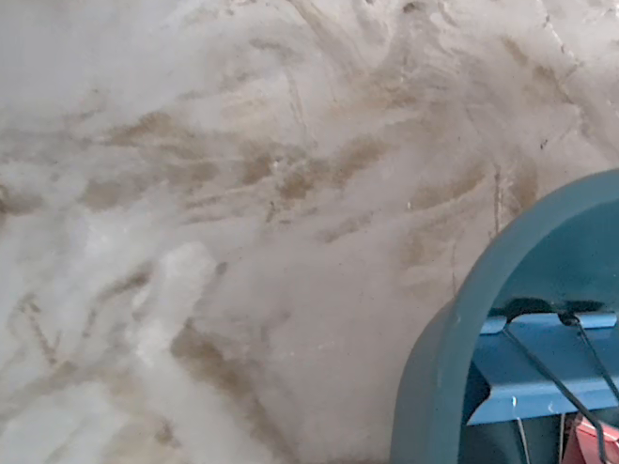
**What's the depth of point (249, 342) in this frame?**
Approx. 16.5 centimetres.

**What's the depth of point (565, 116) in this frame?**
Approx. 19.5 centimetres.

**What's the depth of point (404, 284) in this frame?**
Approx. 17.5 centimetres.

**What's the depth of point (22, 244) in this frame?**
Approx. 16.3 centimetres.

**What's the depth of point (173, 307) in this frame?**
Approx. 16.5 centimetres.

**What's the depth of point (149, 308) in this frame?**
Approx. 16.4 centimetres.

